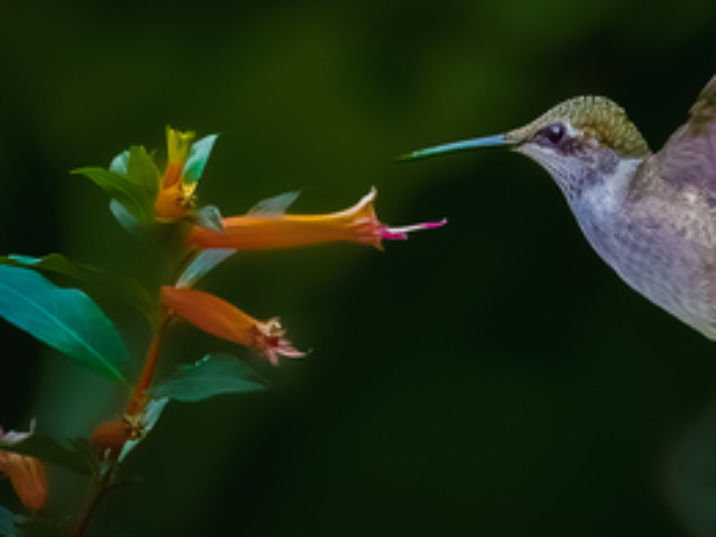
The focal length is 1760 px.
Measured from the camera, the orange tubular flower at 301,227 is 10.1 inches away.
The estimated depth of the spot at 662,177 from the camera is 10.7 inches.
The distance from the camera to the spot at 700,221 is 10.6 inches.
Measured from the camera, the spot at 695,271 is 10.4 inches away.
